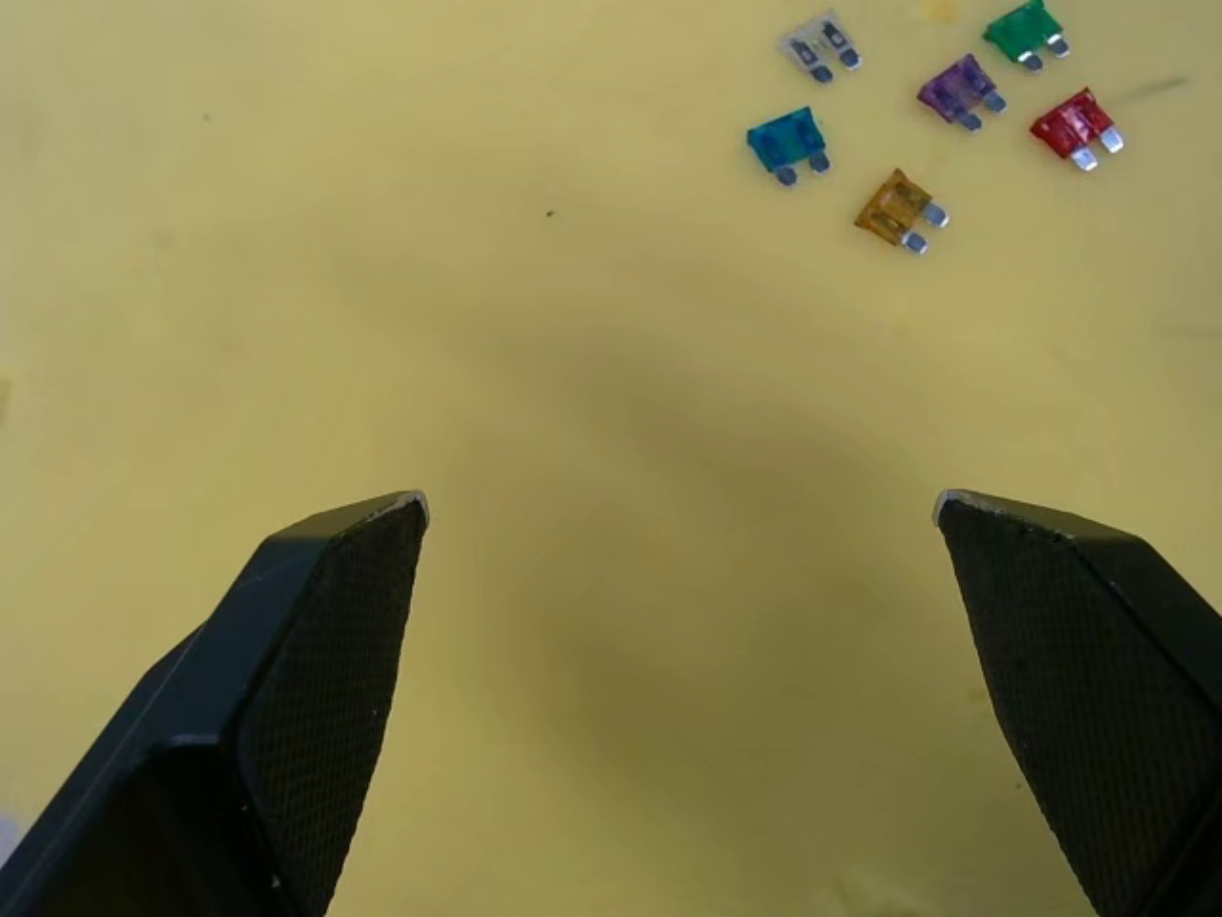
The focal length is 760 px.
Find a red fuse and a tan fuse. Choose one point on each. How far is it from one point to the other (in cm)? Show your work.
Red fuse: pixel (1075, 123), depth ≈ 19.8 cm
Tan fuse: pixel (902, 201), depth ≈ 19.7 cm
Difference in the image plane ≈ 5.2 cm
Depth difference = 19.8 − 19.7 = 0.1 cm
Distance = √(difference in the image plane² + depth difference²) = √(5.2² + 0.1²) = 5.2 cm
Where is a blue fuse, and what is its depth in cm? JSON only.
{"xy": [787, 142], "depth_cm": 20.5}
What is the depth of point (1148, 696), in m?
0.063
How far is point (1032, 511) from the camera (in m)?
0.088
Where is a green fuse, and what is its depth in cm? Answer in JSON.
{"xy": [1024, 29], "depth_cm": 20.8}
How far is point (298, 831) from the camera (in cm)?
6.4
